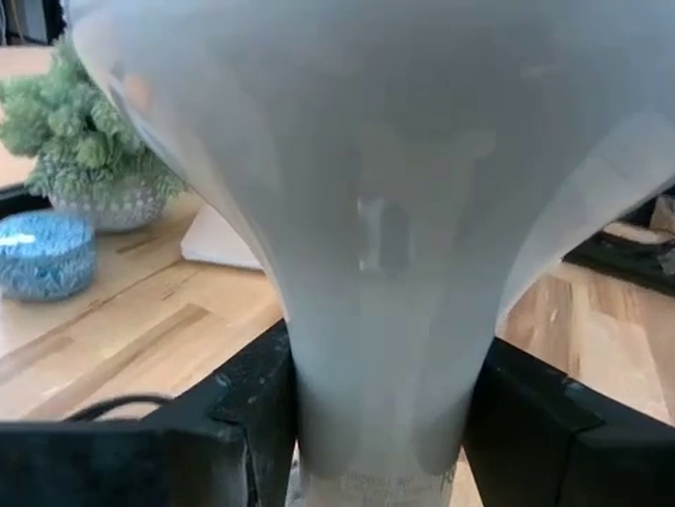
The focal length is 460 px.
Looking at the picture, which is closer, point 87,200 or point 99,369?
point 99,369

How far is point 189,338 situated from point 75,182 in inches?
5.28

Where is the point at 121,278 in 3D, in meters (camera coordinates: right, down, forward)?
(-0.154, 0.018, 0.317)

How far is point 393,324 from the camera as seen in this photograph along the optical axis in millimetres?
69

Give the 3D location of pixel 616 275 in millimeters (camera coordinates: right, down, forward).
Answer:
(269, 21, 446)

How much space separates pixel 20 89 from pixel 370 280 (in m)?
0.338

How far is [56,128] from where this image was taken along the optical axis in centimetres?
28.5

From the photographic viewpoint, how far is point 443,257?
0.062 metres

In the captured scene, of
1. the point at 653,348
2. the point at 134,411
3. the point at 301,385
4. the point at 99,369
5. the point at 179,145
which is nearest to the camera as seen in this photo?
the point at 179,145

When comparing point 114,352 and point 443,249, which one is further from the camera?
point 114,352

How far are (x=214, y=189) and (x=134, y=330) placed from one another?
0.242m

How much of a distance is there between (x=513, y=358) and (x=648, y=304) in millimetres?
415

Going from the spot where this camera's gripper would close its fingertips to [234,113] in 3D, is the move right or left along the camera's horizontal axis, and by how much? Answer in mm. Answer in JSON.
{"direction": "left", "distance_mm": 18}

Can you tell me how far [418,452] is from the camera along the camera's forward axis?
8.2 cm

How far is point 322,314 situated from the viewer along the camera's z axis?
7.2 centimetres

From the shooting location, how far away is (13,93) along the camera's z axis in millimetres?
296

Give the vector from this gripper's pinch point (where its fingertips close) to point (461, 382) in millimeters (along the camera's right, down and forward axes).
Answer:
(15, 1, -33)

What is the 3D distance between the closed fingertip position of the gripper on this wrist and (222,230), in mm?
298

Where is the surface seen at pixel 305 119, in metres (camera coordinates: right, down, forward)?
(-0.004, -0.015, 0.052)

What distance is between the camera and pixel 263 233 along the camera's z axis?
0.217 ft

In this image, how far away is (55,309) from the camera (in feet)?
0.910

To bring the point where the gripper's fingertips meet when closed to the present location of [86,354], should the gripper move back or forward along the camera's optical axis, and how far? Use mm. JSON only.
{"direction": "forward", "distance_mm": 140}

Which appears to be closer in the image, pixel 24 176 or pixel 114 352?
pixel 114 352

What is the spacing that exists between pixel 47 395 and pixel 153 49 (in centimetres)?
23.0

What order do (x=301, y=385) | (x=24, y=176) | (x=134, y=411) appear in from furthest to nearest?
(x=24, y=176)
(x=134, y=411)
(x=301, y=385)

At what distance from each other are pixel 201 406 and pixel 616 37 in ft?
0.214

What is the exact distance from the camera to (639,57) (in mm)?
48
